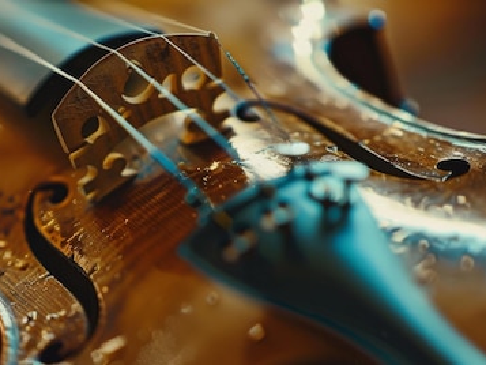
depth reading for the violin bridge @ column 136, row 104 (mm): 249
est. length of the violin bridge @ column 136, row 104 (mm): 39
